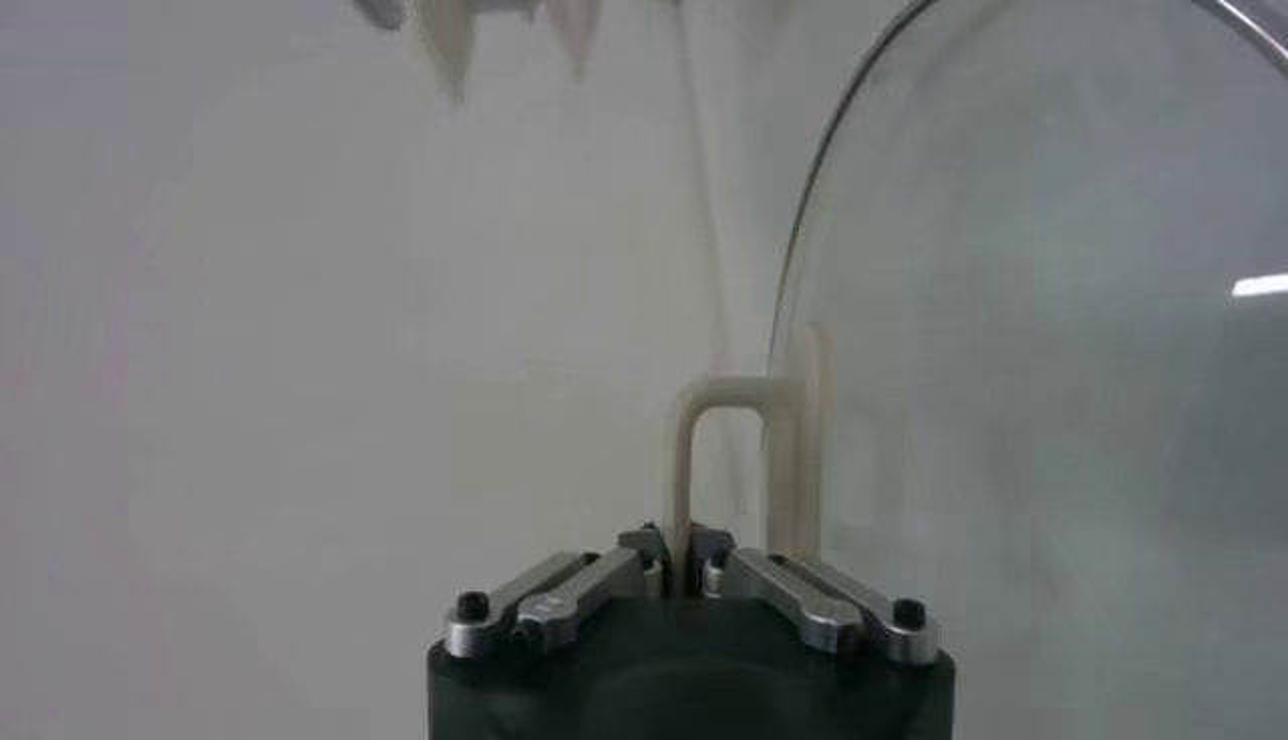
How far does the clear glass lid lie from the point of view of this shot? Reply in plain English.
It's roughly 20.8 centimetres from the lens.
